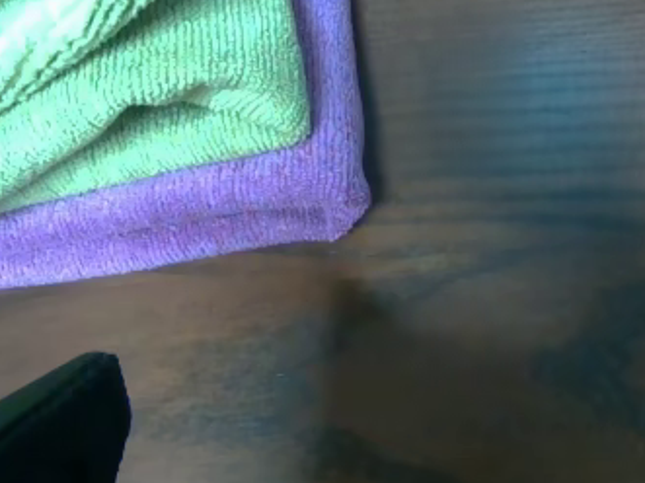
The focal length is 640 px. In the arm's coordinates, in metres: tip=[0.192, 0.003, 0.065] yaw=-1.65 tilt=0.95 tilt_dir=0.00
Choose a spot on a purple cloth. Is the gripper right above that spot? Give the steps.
Purple cloth: at (279, 195)
Spot straight below the gripper: (430, 426)
Offset right in the image ≈ -0.037 m
Offset up in the image ≈ 0.054 m
Image right, in the arm's axes = (cos(yaw), sin(yaw)) = (cos(-1.65), sin(-1.65)) = (-0.079, -0.997)
Image up, in the arm's axes = (-sin(yaw), cos(yaw)) = (0.997, -0.079)
Move = offset right × image right + offset up × image up = -0.037 × (-0.079, -0.997) + 0.054 × (0.997, -0.079) = (0.057, 0.033) m
Target = tip + move = (0.192, 0.003) + (0.057, 0.033) = (0.249, 0.036) m
Distance to move = √(0.057² + 0.033²) = 0.066 m
Lined up (within 0.02 m)? 0.066 ≥ 0.02, so no
